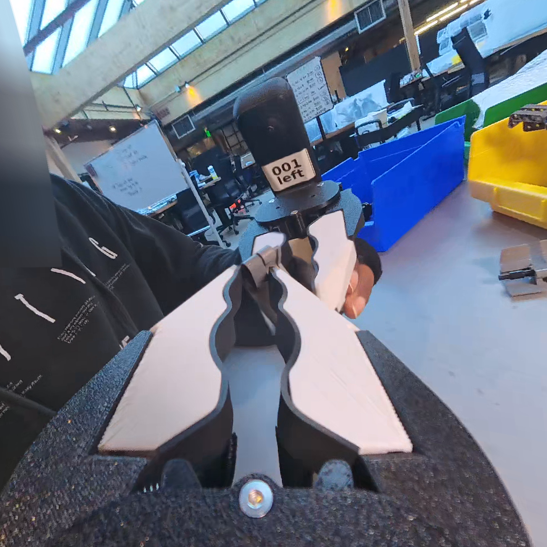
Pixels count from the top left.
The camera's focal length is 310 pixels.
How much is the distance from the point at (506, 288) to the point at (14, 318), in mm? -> In the real scene, the point at (506, 288) and the point at (14, 318) are separated by 395 millimeters, point to point.
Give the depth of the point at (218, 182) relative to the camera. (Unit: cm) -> Seen from the camera, the point at (218, 182) lies at a depth of 469 centimeters.
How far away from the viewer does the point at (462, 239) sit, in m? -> From where the picture was taken, the point at (462, 239) is about 0.40 meters away.
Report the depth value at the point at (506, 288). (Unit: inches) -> Along the camera's viewing axis, the point at (506, 288) is 11 inches out.
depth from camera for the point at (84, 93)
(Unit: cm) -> The point at (84, 93) appears at a camera distance of 492 centimeters.
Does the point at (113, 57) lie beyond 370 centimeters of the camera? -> yes
